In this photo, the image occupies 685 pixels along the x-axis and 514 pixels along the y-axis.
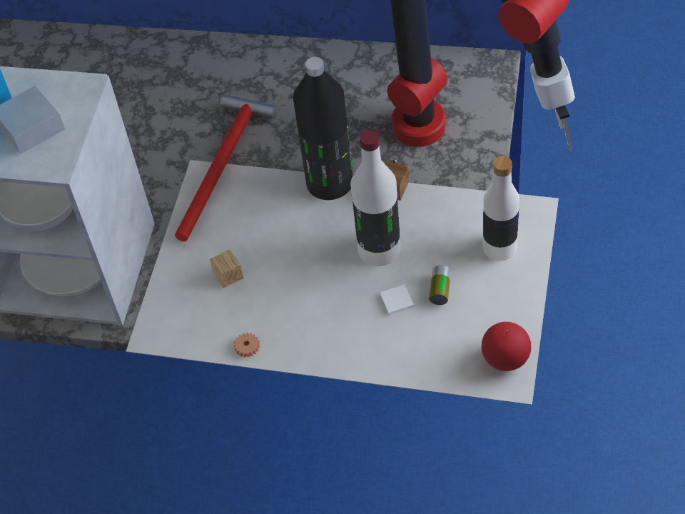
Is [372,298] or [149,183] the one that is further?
[149,183]

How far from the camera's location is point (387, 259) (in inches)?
92.09

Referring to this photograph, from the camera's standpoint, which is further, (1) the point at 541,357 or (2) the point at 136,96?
(1) the point at 541,357

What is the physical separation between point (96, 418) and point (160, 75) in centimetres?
96.1

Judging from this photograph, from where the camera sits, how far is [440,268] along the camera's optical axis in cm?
229.8

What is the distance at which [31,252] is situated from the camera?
217.9 centimetres

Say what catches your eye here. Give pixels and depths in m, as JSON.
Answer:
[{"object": "bottle", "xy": [323, 133], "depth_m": 2.297}, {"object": "gear", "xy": [244, 341], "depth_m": 2.267}]

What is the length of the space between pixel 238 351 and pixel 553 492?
1068 mm

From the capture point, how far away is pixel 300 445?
10.293ft

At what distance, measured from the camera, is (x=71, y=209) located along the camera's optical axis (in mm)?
2176

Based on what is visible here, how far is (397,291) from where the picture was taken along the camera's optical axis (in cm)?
230.6

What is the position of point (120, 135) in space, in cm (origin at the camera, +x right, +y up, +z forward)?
(-36.9, 20.2, 221.5)

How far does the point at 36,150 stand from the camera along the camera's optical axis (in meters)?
2.052

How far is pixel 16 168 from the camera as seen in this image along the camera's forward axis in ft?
6.671

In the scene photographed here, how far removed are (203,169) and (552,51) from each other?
728 millimetres

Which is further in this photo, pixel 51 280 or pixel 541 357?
pixel 541 357

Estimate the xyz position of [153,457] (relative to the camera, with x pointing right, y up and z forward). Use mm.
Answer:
(-445, -472, 3148)

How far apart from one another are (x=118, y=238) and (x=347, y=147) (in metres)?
0.436
